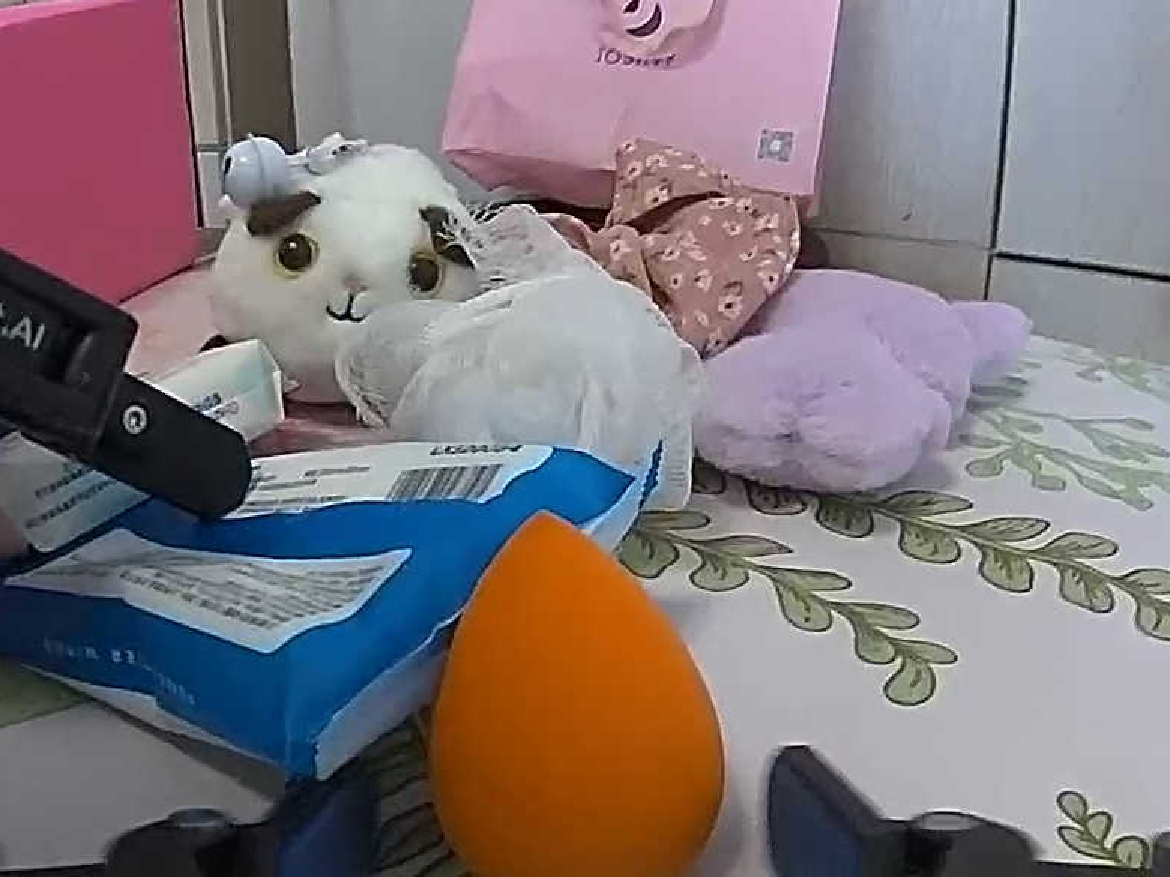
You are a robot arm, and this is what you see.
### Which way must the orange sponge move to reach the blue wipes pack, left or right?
left

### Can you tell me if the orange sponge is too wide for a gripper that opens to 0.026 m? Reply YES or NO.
YES

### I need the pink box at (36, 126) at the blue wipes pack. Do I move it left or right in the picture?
right

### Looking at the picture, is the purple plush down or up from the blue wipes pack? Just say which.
up

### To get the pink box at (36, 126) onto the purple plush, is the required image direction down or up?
down

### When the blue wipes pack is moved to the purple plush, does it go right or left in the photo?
right

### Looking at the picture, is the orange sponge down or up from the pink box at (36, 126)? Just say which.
down

